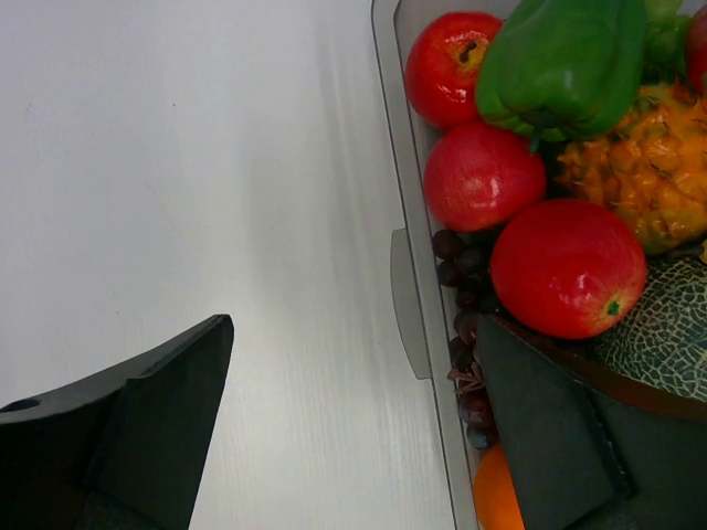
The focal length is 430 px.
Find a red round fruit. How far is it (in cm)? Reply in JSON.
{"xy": [568, 262], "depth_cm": 22.9}
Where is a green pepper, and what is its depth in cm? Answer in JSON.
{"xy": [560, 71], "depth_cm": 21.0}
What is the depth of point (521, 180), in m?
0.26
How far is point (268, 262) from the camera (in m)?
0.35
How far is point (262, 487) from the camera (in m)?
0.35
